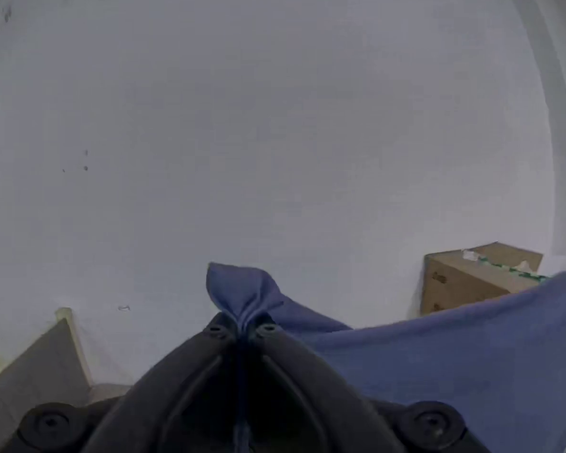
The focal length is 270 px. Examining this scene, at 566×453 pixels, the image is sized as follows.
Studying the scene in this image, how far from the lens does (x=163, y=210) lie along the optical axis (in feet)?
2.792

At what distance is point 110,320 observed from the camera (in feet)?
2.845

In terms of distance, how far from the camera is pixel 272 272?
3.148 feet

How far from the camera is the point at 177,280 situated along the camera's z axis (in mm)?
898

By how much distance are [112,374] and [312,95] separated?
4.539ft

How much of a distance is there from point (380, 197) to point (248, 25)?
81.5 centimetres

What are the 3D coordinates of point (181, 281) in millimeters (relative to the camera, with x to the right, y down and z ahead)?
(-351, 198, 901)

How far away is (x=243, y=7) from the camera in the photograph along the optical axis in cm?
78.8

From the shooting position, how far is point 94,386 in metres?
0.864

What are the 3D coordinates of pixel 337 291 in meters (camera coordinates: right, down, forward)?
(0.213, 0.250, 1.025)

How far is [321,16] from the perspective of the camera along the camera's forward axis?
850 mm

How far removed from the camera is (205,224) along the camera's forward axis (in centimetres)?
88.7

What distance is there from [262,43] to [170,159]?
0.537 m

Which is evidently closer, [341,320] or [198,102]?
[198,102]

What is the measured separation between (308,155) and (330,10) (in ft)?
2.039

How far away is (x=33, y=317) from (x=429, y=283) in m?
1.732

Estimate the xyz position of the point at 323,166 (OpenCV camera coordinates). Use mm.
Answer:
(145, -210, 937)

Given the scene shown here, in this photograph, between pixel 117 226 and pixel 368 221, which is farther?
pixel 368 221

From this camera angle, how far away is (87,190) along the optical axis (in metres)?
0.782

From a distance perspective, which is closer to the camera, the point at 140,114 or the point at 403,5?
the point at 140,114

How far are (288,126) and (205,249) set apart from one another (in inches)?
20.11
